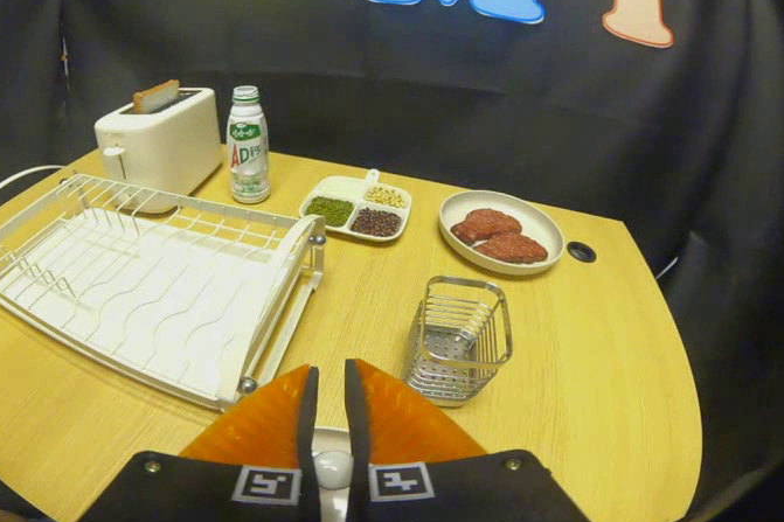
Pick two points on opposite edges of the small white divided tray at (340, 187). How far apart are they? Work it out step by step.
Actual size ≈ 15.6 cm
Opposite edges: (312, 189), (408, 215)
Apparent size = √((408 - 312)² + (215 - 189)²) = 99 px
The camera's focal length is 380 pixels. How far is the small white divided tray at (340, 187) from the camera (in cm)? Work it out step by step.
Distance from the camera = focal length × actual size / apparent size = 380 × 15.6 / 99 = 59.9 cm
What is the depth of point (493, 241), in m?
0.498
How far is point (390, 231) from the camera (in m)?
0.517
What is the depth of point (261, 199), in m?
0.577
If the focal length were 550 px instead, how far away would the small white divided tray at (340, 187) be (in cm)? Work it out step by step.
Distance from the camera = focal length × actual size / apparent size = 550 × 15.6 / 99 = 86.7 cm
